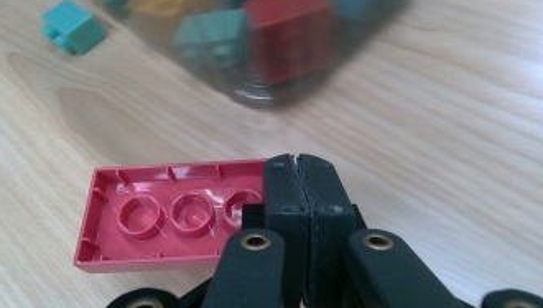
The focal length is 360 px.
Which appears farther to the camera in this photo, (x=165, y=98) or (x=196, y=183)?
(x=165, y=98)

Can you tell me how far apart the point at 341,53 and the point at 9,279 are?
6.80 inches

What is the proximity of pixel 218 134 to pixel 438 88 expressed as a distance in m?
0.098

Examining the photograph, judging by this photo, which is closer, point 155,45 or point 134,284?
point 134,284

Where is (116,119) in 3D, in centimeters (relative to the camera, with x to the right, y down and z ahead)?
(-7.7, -1.7, 17.5)

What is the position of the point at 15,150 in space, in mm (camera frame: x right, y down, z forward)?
(-127, -2, 175)

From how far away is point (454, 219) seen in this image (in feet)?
0.411

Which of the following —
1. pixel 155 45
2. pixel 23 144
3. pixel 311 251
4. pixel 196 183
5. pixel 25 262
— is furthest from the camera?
pixel 155 45

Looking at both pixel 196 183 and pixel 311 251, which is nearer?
pixel 311 251

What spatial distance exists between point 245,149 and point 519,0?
151 millimetres

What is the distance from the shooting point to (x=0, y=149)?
6.97 inches

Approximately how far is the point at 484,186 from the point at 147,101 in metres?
0.152

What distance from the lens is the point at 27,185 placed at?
16.2cm

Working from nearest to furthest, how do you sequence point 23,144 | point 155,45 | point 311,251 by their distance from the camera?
point 311,251
point 23,144
point 155,45

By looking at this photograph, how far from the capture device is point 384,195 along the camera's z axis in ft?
0.439

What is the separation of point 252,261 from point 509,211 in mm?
104

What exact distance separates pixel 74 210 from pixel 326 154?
11.0cm

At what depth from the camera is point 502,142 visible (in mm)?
138

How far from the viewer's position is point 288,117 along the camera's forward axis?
6.27 inches

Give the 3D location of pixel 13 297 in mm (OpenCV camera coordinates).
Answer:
(-100, 55, 134)

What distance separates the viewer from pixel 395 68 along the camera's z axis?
0.165 meters

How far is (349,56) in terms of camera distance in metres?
0.172

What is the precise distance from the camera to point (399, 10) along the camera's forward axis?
184 mm
